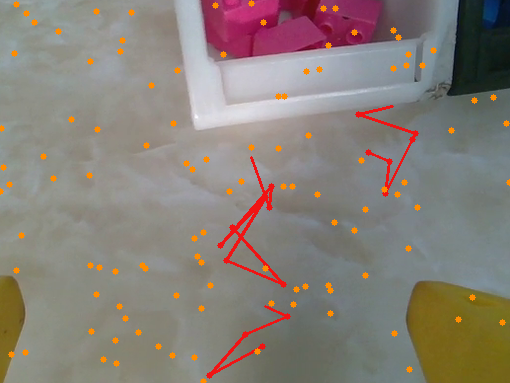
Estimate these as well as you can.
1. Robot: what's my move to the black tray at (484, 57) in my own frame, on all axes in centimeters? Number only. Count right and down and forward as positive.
[+11.9, -3.8, +10.4]
